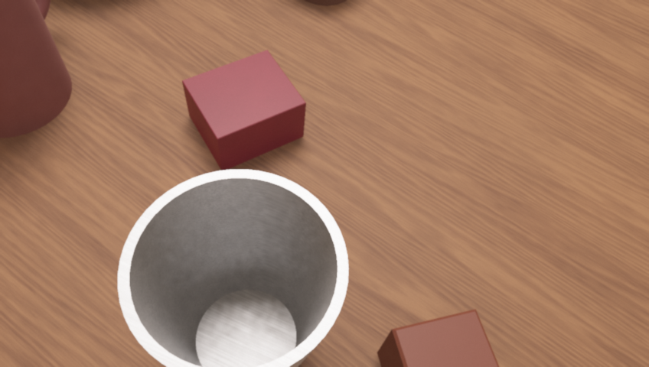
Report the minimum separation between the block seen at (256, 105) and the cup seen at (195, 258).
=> 6.9 centimetres
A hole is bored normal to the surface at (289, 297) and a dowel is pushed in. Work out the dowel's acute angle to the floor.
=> 8°
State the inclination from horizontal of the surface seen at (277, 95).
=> 0°
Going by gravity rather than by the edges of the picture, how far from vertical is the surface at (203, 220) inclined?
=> 7°
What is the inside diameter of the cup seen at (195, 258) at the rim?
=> 6.9 centimetres
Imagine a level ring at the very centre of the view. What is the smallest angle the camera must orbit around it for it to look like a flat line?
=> 58°
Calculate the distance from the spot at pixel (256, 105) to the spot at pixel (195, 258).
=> 10.4 centimetres
